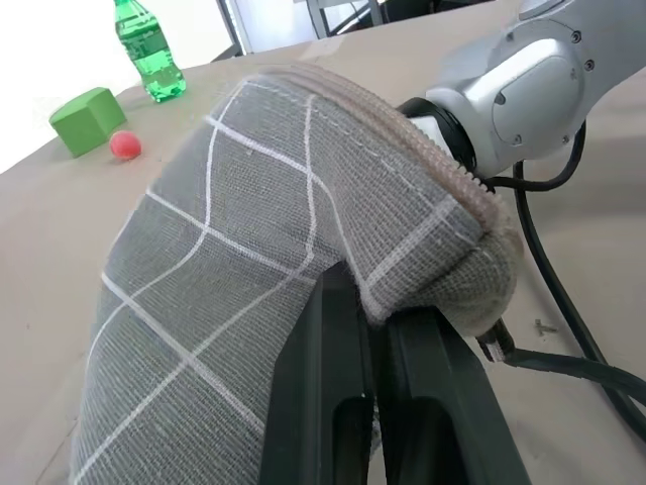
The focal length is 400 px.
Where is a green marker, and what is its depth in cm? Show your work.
Position in the image: (139, 32)
Endpoints: (129, 56), (165, 39)
Size in pixels = sqrt((165 - 129)^2 + (56 - 39)^2) = 40 px
Real size ≈ 5.6 cm
Distance = focal length * real size / size in pixels = 400 * 5.6 / 40 = 56.0 cm
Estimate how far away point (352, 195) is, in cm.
8.2
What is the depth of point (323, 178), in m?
0.096
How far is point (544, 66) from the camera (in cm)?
15.6
